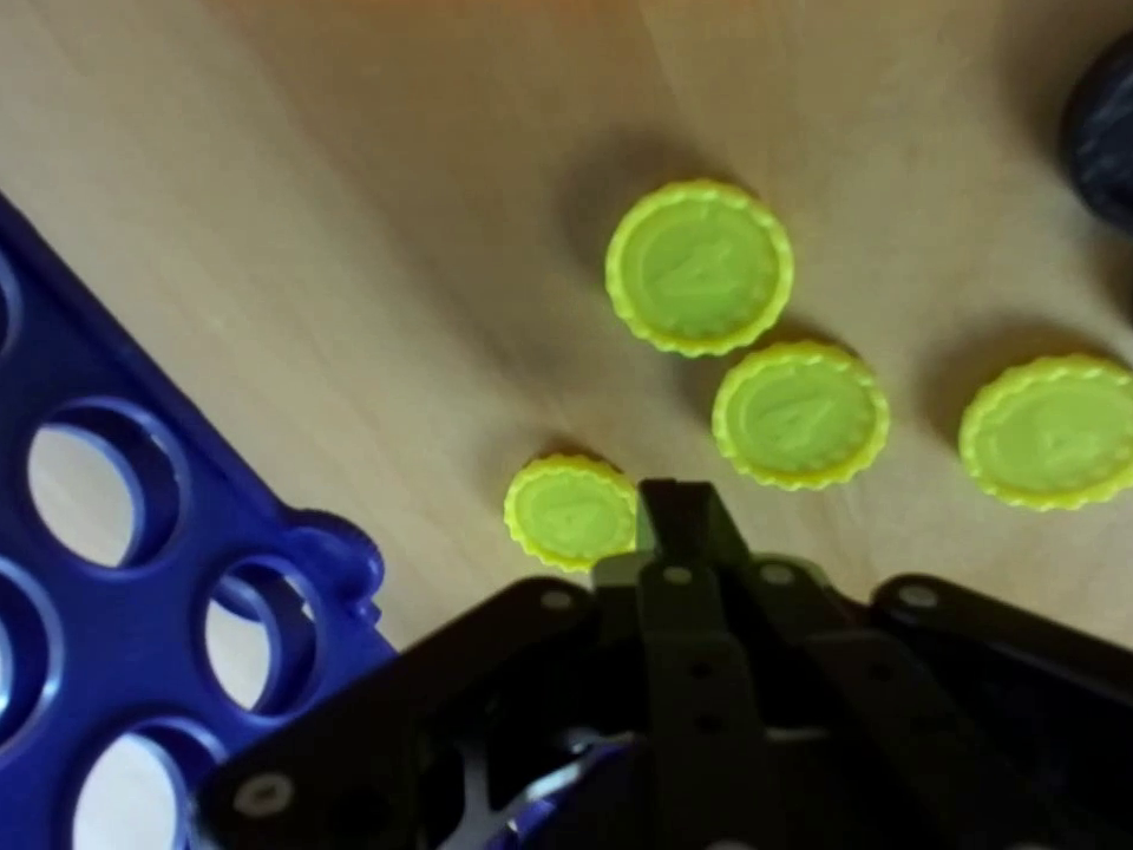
Which side of the yellow circle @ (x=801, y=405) would you tap to send it away from the middle of the picture, right or left?
=> left
Would the test x > width / 2 evaluate to true for the yellow circle?
=> yes
